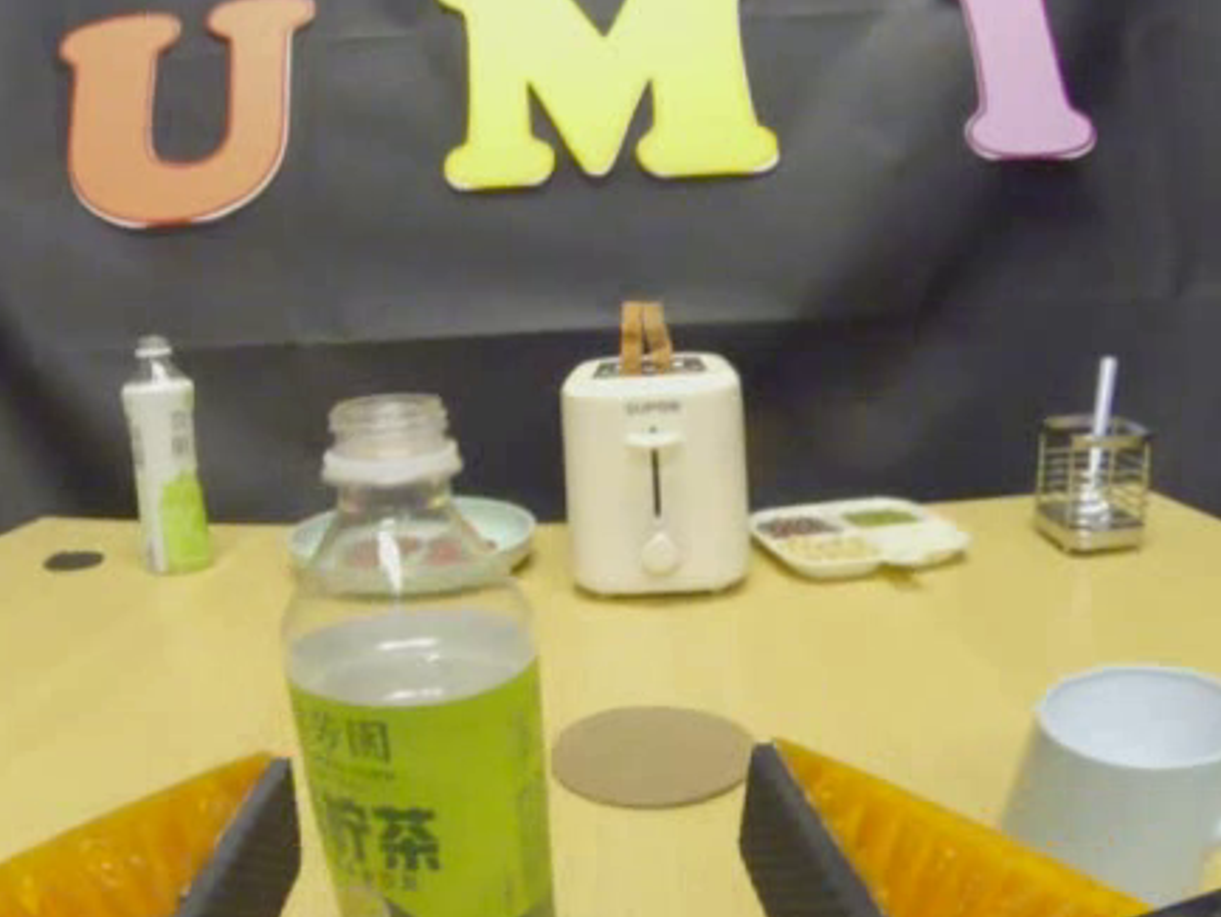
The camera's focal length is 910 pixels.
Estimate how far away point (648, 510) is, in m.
0.610
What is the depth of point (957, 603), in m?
0.530
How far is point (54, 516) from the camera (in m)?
0.936
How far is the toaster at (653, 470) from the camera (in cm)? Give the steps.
Physical size ≈ 12.2 cm
Edges: (567, 475), (744, 466)
Apparent size = √((744 - 567)² + (475 - 466)²) = 177 px
Depth = focal length · physical size / apparent size = 910 · 12.2 / 177 = 62.7 cm
